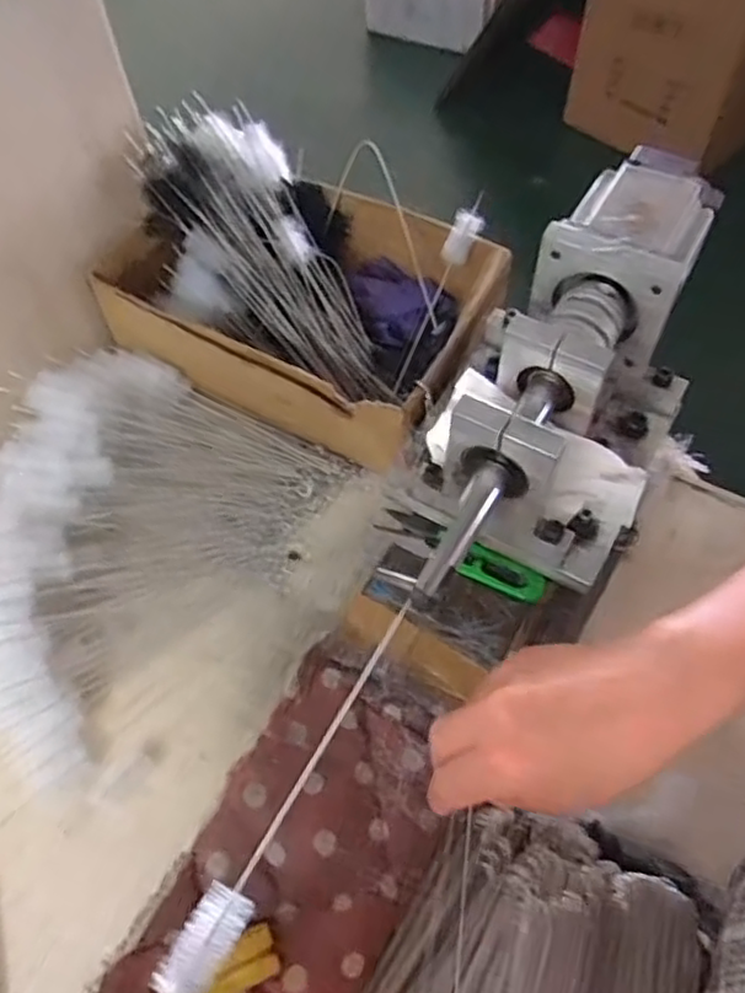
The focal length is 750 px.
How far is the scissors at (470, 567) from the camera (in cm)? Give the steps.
Edge pixels: (383, 561), (546, 588)
Physical size parallel to the image plane ≈ 10.8 cm
Size in pixels = √((546 − 383)² + (588 − 561)²) = 165 px
Distance = focal length × physical size / size in pixels = 750 × 10.8 / 165 = 49.1 cm
